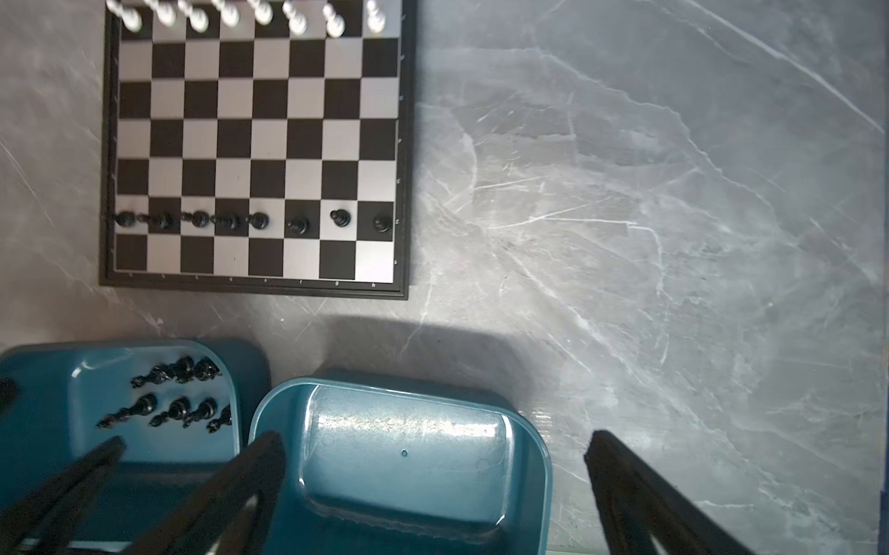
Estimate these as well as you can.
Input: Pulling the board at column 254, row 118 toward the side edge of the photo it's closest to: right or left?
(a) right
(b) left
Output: (b) left
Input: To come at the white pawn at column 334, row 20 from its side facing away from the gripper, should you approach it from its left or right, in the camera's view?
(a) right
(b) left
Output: (b) left
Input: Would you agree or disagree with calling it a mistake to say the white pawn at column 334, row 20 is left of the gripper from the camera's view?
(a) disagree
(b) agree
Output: (a) disagree
